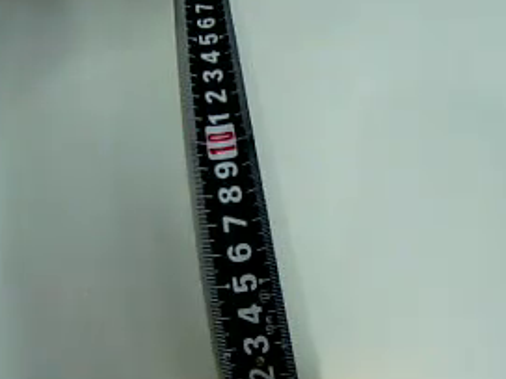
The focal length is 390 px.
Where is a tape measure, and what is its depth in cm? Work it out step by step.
Position in the image: (242, 290)
Endpoints: (196, 200), (262, 187)
Span in pixels = √((262 − 196)² + (200 − 187)²) = 67 px
Actual span ≈ 2.3 cm
Depth = focal length × actual span / span in pixels = 390 × 2.3 / 67 = 13.4 cm
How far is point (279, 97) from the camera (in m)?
0.155
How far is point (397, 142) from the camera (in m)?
0.148
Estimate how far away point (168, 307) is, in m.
0.136
